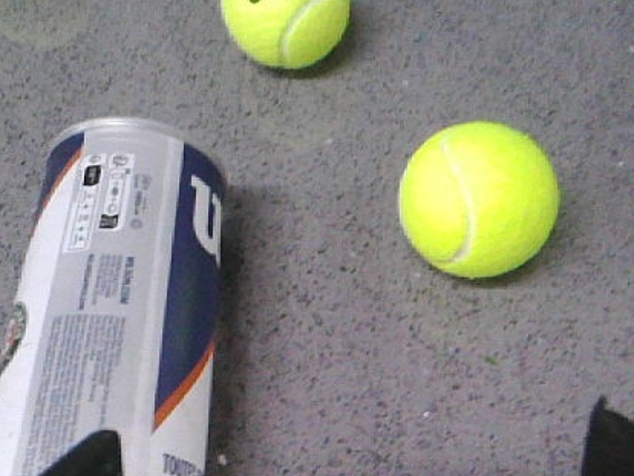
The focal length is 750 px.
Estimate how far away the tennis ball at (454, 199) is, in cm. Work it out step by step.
True size ≈ 6.5 cm
Endpoints: (398, 199), (558, 199)
Apparent size = 558 - 398 = 160 px
Distance from the camera = focal length * true size / apparent size = 750 * 6.5 / 160 = 30.5 cm
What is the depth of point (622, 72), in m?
0.407
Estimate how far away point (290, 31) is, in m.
0.378
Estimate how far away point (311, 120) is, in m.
0.398
